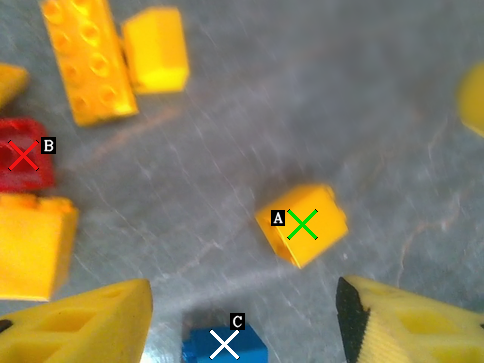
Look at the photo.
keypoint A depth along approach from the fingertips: 7.1 centimeters
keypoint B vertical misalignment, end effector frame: up: 2.4 centimeters
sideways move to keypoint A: right: 3.4 centimeters
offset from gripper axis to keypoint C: left: 1.0 centimeters, down: 8.0 centimeters
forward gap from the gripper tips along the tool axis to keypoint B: 5.8 centimeters
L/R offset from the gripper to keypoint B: left: 10.2 centimeters
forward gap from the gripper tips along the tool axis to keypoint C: 3.9 centimeters
